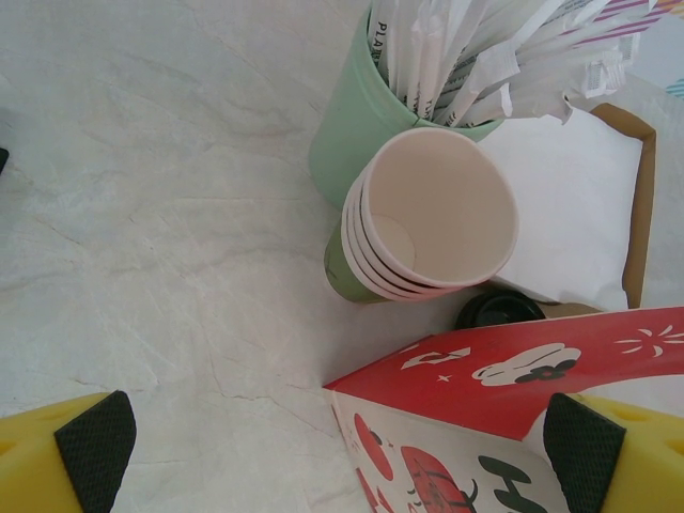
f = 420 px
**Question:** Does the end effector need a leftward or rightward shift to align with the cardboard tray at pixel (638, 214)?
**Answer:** right

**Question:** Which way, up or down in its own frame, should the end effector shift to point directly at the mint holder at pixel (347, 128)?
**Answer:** up

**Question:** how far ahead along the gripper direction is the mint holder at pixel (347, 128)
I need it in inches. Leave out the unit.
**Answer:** 8.8

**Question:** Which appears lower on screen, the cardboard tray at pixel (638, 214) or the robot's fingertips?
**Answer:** the robot's fingertips

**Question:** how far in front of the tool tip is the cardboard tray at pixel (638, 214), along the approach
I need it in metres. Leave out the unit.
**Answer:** 0.306

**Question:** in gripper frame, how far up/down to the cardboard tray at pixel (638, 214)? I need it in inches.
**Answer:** 2.5 down

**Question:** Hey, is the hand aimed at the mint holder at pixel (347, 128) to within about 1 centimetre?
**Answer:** no

